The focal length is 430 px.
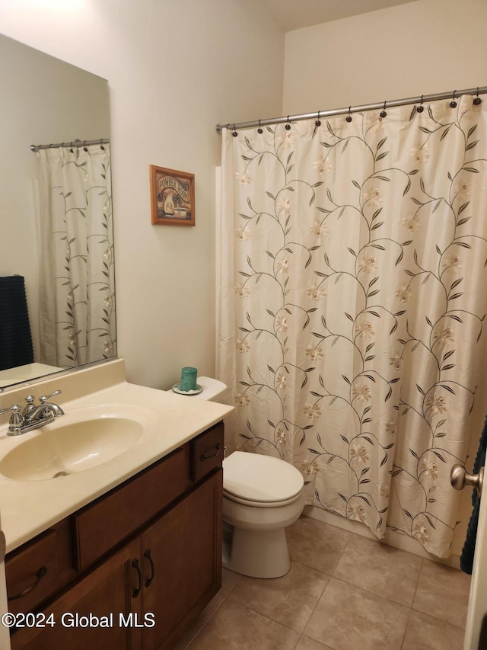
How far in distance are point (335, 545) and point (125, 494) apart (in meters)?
1.41

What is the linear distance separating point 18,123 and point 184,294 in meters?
0.99

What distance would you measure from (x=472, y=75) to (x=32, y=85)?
209 centimetres

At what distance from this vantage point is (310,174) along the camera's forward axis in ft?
6.54

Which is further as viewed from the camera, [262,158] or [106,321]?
[262,158]

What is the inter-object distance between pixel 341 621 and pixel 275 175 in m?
1.93

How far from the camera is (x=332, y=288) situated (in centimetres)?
203

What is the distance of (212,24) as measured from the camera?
2.04m

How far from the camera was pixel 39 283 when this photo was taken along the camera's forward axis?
1.46 metres

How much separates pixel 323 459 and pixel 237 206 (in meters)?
1.36

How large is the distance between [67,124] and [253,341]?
128 centimetres

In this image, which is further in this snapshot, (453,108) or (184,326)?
(184,326)

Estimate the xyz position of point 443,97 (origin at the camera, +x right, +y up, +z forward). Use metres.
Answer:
(0.79, 0.89, 1.70)

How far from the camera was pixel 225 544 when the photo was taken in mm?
2090

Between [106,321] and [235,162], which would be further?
[235,162]

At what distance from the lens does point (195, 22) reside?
1946 mm

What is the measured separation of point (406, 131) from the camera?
178 cm

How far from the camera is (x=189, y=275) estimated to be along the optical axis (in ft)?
6.91

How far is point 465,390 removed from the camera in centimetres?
180

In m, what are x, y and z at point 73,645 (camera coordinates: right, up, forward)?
(-0.41, -0.77, 1.04)

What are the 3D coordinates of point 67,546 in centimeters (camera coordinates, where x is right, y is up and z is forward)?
(-41, -51, 100)
